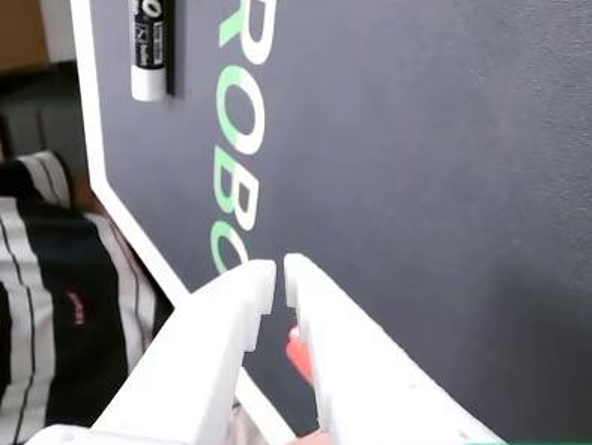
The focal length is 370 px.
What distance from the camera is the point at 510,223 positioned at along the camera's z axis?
11.5 cm

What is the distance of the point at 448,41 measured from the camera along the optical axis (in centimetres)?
10.6

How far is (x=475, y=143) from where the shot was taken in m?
0.113

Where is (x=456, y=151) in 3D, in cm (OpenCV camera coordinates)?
(4.7, -2.2, 11.6)

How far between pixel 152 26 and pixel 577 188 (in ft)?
0.671

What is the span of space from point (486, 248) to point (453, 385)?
54 millimetres

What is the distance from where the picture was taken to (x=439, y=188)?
0.409ft

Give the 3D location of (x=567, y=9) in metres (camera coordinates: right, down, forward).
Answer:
(0.063, -0.050, 0.090)

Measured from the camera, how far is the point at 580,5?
8.8 centimetres

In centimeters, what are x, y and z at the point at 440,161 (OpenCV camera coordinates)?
(4.4, -1.9, 12.0)

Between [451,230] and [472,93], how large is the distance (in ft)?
0.141

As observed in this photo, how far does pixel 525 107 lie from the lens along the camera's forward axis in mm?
102

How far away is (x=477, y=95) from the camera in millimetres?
107

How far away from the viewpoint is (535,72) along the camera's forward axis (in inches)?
3.86

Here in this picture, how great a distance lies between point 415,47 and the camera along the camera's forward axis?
0.112 metres
